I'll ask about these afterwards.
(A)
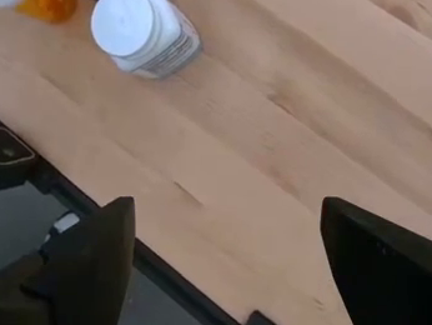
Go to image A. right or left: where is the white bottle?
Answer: left
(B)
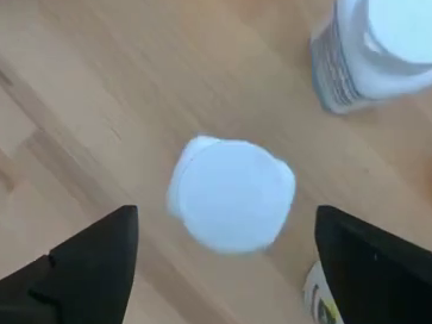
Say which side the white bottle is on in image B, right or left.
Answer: right
